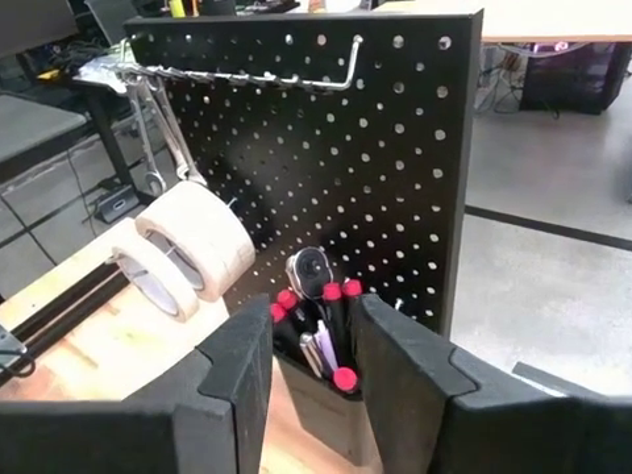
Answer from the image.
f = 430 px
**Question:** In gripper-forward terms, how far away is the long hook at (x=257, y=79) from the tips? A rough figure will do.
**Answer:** It's 0.20 m.

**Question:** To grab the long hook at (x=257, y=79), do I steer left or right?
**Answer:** That's left.

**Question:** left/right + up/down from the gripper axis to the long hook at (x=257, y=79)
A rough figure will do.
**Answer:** It's 0.02 m to the left and 0.05 m up.

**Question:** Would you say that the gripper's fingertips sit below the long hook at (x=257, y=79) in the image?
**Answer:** Yes.

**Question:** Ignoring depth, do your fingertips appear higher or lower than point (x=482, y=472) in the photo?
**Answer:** The fingertips are higher in the photo.

